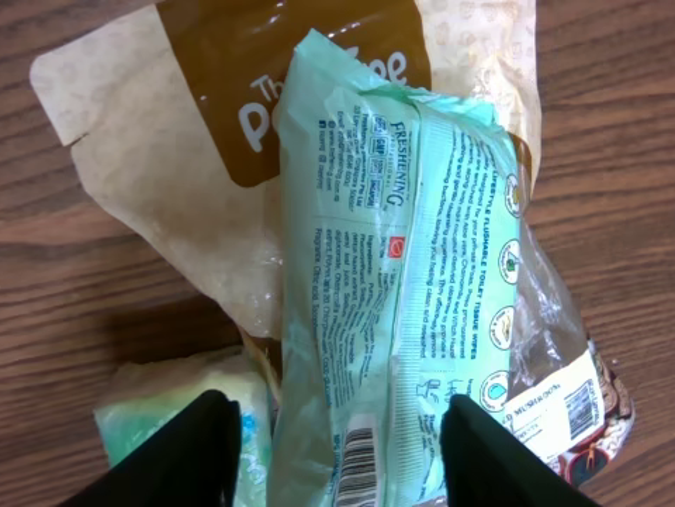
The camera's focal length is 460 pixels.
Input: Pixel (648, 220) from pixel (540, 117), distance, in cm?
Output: roughly 7.6 cm
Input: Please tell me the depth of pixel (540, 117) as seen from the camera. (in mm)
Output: roughly 162 mm
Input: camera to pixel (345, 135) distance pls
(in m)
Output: roughly 0.105 m
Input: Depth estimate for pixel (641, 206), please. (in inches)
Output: roughly 7.5 in
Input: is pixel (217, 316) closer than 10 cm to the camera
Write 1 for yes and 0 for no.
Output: 0
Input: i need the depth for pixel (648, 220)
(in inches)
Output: roughly 7.6 in
